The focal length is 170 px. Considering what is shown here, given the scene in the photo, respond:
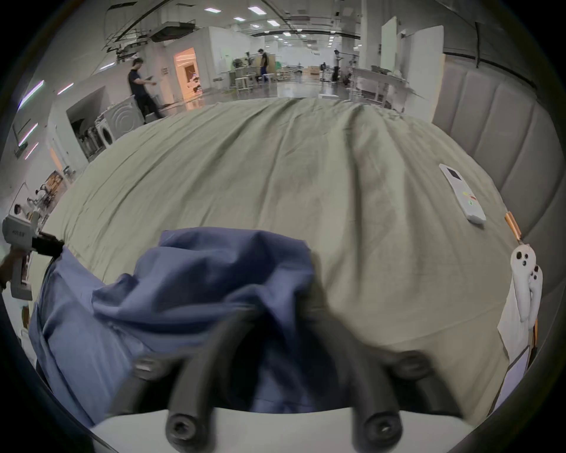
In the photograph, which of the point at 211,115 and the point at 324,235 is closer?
the point at 324,235

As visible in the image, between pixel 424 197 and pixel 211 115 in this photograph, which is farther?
pixel 211 115

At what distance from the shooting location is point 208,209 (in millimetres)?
169

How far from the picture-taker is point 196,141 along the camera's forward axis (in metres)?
0.295

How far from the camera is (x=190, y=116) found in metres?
0.475

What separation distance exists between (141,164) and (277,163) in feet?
1.065

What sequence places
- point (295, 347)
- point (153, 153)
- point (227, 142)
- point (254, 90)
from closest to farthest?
point (295, 347), point (227, 142), point (153, 153), point (254, 90)

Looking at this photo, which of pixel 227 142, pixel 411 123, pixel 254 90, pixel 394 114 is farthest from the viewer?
pixel 254 90

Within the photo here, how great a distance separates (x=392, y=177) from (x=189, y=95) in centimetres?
746.8

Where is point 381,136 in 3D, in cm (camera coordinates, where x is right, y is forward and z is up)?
(20.7, 28.0, 19.1)

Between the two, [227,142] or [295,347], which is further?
[227,142]

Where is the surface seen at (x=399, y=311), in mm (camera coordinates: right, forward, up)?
(90, 98, -65)

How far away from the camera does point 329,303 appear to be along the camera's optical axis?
108 mm

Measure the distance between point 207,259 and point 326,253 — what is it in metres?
0.090

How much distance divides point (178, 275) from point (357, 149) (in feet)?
0.932

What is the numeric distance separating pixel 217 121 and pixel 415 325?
21.39 inches

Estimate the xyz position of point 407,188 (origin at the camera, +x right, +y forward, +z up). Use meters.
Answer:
(0.164, 0.178, 0.051)

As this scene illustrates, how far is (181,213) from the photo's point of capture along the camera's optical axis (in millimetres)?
169

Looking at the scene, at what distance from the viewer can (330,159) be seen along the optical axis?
0.215 m

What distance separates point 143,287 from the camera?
3.45 inches

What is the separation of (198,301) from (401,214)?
0.203m

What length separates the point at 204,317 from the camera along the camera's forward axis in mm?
83

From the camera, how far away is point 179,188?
0.645 ft
